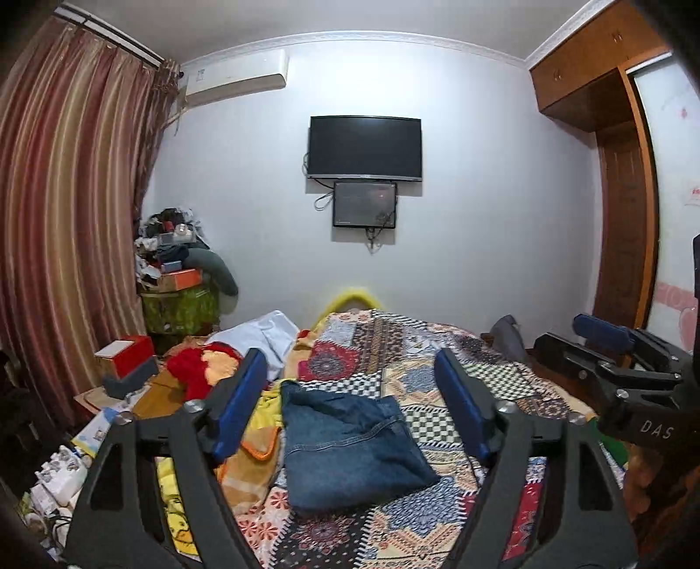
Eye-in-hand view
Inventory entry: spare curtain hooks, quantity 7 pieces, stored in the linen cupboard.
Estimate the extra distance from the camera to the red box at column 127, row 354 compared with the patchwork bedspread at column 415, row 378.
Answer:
12 centimeters
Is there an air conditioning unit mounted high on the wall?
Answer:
Yes, a white air conditioning unit is mounted high on the wall.
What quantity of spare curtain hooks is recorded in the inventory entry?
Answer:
The inventory entry records 7 pieces.
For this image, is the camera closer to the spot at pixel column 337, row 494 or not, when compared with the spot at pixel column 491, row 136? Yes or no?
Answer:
yes
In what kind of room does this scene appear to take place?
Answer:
The scene appears to take place in a bedroom.
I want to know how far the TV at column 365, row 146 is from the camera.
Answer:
155 centimeters
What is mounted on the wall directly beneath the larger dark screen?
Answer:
A smaller dark screen is mounted directly beneath the larger one.
